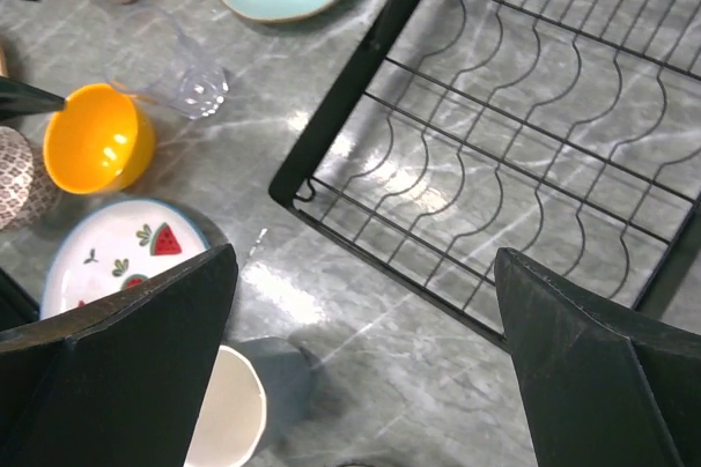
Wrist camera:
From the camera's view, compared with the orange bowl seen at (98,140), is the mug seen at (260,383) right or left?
right

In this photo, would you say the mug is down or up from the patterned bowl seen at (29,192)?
down

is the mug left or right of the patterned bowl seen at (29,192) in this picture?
right

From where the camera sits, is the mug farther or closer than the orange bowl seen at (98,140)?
closer

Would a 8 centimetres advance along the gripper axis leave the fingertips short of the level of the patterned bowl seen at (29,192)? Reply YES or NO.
YES

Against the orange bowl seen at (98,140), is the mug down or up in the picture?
down

